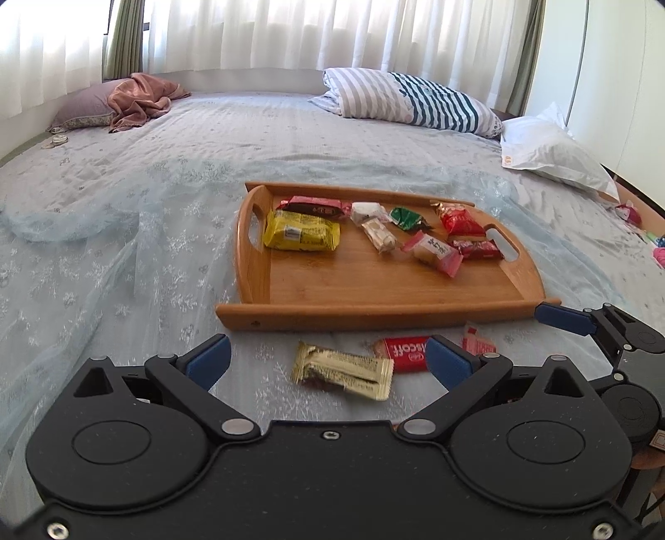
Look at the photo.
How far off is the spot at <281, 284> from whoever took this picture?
29.3 centimeters
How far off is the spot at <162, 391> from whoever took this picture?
7.5 centimeters
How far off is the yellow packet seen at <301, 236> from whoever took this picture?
32.9 centimeters
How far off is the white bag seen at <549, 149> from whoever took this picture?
85.1 centimeters
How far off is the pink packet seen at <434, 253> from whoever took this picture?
33.5 centimeters
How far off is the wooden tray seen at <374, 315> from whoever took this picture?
25.5 centimeters
